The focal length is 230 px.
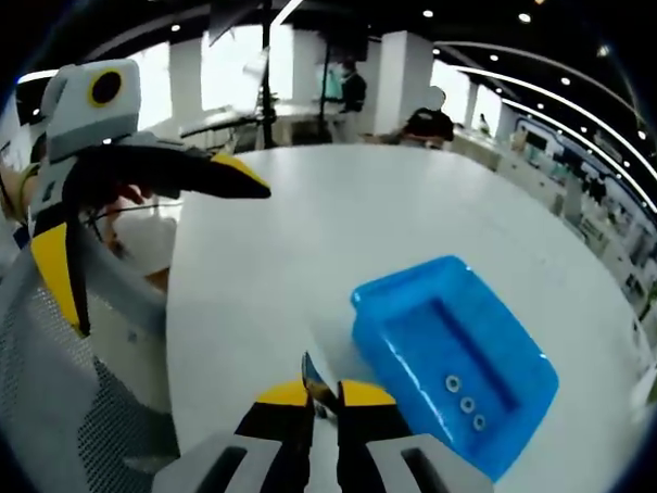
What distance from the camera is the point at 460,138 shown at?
2681 millimetres

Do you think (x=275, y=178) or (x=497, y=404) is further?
(x=275, y=178)

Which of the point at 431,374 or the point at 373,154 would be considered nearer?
the point at 431,374

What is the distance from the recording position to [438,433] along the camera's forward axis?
0.090 m

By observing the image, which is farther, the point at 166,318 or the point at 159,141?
the point at 166,318

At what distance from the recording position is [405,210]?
0.384 metres

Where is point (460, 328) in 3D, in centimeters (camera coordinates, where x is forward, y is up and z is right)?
(19.0, -7.8, 13.2)

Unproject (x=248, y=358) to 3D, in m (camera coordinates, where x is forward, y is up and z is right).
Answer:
(0.164, -0.091, -0.066)

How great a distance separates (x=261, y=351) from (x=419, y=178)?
532 mm

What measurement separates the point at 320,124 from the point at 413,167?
1.455 meters

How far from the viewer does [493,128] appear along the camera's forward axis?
4332 mm

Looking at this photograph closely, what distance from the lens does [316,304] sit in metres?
0.215

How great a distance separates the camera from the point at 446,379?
150mm

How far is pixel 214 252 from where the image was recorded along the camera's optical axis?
26.7cm

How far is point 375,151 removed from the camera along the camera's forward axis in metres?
0.706

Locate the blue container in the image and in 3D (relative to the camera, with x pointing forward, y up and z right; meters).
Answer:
[452,361], at (0.165, -0.099, 0.112)

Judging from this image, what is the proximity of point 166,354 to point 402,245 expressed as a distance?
0.302 meters

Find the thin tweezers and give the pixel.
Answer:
(312, 369)

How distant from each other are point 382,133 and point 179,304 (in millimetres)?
4218
